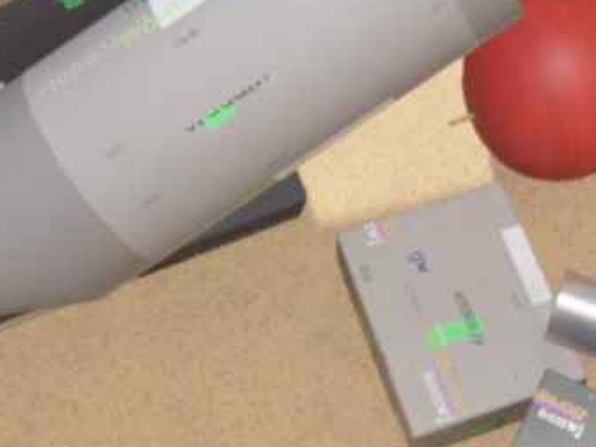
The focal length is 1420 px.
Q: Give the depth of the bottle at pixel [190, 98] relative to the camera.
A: Approximately 37.5 centimeters
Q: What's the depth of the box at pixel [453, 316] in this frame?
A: Approximately 51.8 centimeters
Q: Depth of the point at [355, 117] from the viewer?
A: Approximately 39.2 centimeters
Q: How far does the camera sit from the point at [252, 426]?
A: Approximately 53.4 centimeters
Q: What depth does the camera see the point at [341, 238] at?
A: Approximately 53.3 centimeters
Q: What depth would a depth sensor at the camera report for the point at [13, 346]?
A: Approximately 55.1 centimeters
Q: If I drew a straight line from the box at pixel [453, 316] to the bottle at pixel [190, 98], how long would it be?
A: Approximately 17.9 centimeters
